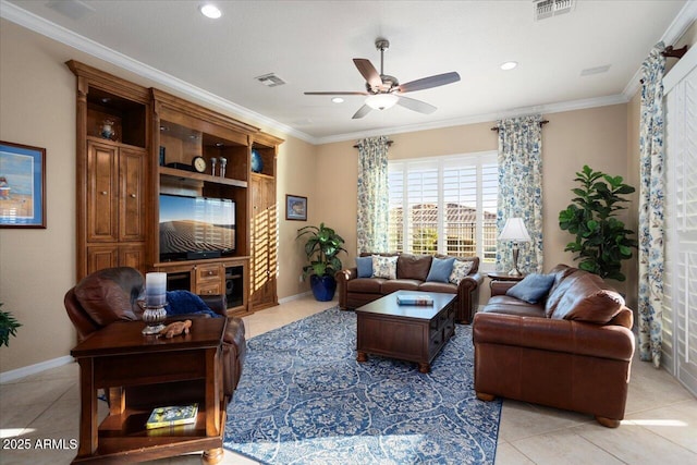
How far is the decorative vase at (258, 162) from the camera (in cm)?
570.5
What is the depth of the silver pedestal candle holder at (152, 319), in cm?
188.9
